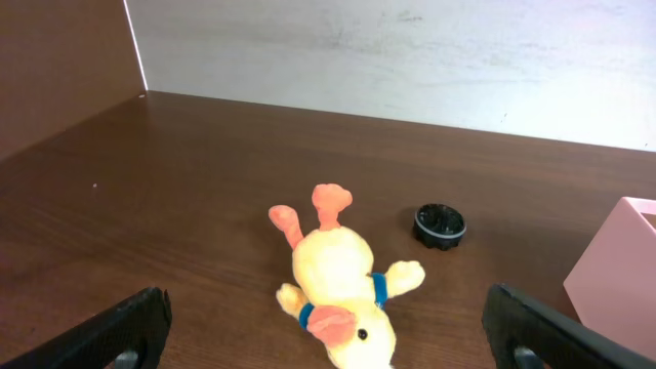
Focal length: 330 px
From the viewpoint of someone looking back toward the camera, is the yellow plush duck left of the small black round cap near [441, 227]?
no
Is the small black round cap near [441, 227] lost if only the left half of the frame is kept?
yes
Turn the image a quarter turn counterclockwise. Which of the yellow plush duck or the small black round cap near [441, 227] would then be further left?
the small black round cap
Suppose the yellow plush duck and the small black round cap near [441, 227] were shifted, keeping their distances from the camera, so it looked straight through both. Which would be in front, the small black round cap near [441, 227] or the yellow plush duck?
the yellow plush duck
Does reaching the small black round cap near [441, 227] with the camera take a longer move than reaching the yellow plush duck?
yes
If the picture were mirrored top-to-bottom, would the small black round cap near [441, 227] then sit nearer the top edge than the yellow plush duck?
no
